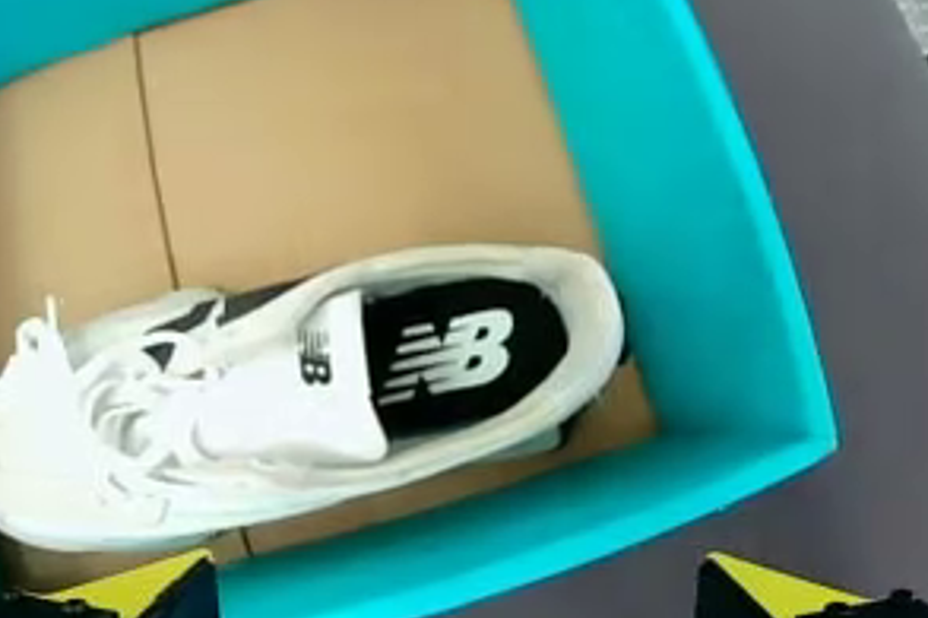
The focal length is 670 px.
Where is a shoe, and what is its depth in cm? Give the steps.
Location: (201, 413)
Opposite edges: (276, 286), (309, 511)
Size in pixels = √((309 - 276)² + (511 - 286)²) = 227 px
Physical size ≈ 7.5 cm
Depth = focal length · physical size / size in pixels = 670 · 7.5 / 227 = 22.1 cm
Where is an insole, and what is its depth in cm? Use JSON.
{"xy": [460, 350], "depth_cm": 27.2}
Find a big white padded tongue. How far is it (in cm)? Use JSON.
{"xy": [299, 397], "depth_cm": 20.3}
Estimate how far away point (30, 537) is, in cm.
22.8
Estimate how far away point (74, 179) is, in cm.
30.4
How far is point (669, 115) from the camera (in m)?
0.230
